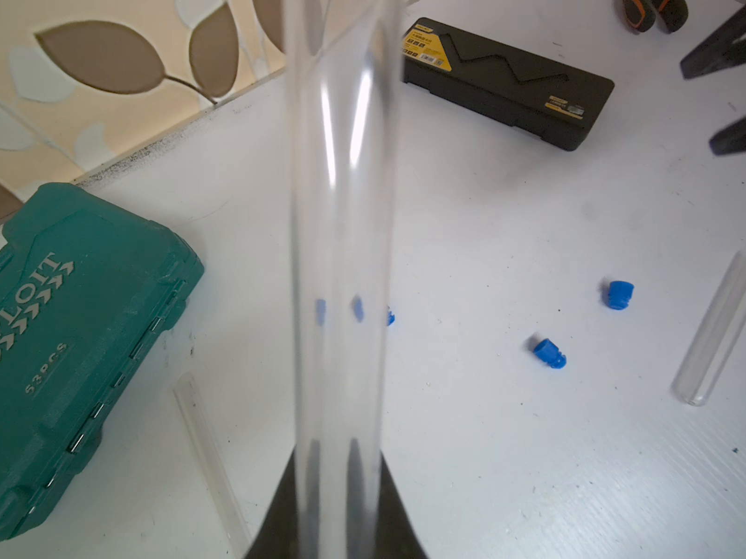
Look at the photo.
In real life, the black case seen at (535,94) is about 22.4 cm long.
The black case seen at (535,94) has a width of 8.9 cm.
The Euclidean distance from the green case seen at (10,379) to the black case seen at (535,94) measures 54.5 cm.
Looking through the camera, the green case seen at (10,379) is about 23.7 cm away.
